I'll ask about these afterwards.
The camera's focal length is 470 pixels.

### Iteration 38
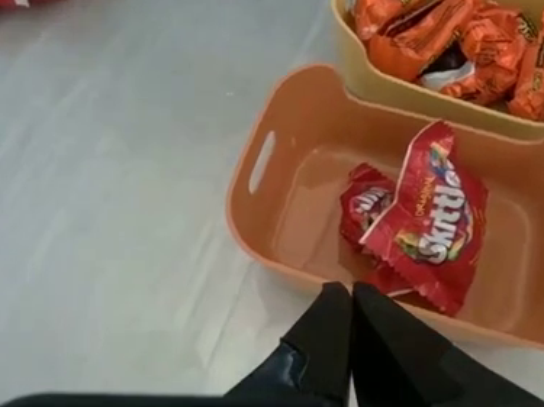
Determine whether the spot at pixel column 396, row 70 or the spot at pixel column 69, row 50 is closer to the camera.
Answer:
The spot at pixel column 396, row 70, I think.

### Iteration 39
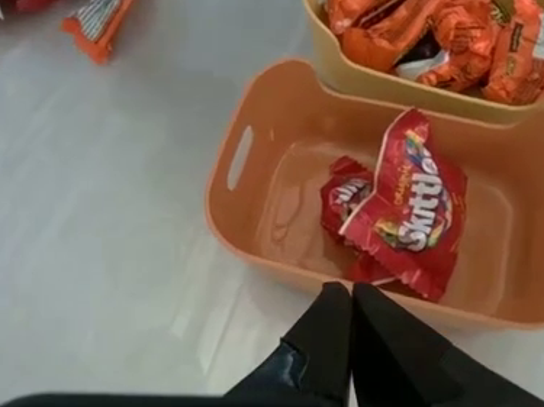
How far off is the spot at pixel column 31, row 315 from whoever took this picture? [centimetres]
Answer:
24.4 cm from the camera.

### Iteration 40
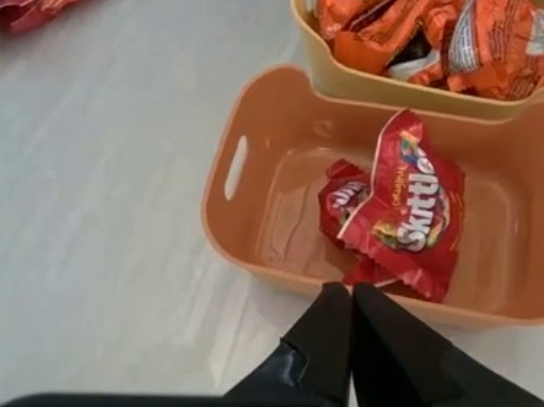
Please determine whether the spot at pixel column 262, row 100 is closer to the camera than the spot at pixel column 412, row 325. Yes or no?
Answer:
No.
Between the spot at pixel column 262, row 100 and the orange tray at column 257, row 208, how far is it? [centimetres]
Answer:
5.4 cm
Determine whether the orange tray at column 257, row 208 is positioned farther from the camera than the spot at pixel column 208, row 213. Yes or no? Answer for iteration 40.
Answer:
Yes.
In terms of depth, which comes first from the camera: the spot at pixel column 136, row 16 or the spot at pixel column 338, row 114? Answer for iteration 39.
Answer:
The spot at pixel column 338, row 114 is in front.
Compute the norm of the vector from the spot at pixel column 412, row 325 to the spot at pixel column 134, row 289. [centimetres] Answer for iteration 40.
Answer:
19.7 cm or so.
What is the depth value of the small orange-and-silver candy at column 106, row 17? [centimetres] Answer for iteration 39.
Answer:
That's 31.6 cm.
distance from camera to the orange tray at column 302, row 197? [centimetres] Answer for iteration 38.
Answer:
I'd say 25.2 cm.
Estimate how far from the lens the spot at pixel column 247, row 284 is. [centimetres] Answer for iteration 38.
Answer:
Roughly 23.9 cm.
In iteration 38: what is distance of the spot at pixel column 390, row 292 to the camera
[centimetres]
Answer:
The camera is 20.7 cm from the spot at pixel column 390, row 292.
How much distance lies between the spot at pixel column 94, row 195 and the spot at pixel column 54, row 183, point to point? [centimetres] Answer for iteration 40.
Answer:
My estimate is 2.8 cm.
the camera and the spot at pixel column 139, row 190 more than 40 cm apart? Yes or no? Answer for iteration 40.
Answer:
No.
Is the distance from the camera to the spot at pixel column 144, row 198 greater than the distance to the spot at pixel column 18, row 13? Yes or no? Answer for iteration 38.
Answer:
No.
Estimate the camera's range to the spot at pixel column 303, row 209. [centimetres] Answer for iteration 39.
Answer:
Around 25.0 cm.
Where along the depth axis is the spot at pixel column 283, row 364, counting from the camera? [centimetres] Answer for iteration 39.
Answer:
Its depth is about 6.6 cm.
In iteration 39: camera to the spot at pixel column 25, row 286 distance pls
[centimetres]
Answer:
I'd estimate 25.1 cm.
